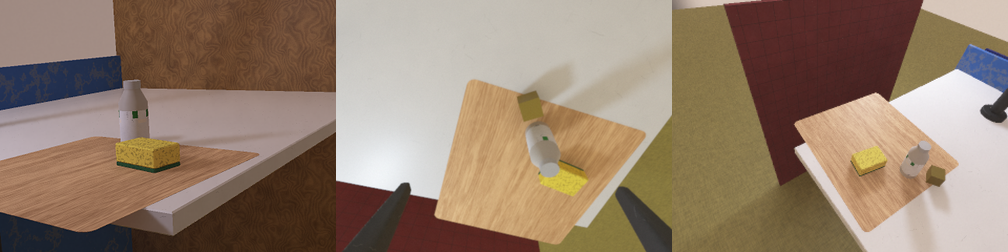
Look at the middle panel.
The 3D distance between the block near (530, 106) and the surface at (624, 81) comes to 17.6 centimetres.
The 3D distance between the sponge near (565, 178) and the bottle near (543, 148) comes to 14.6 centimetres.
The 3D distance between the surface at (490, 146) and the surface at (606, 164) comes to 26.2 centimetres.
The 3D distance between the surface at (626, 83) and the surface at (476, 184) comes to 37.4 centimetres.
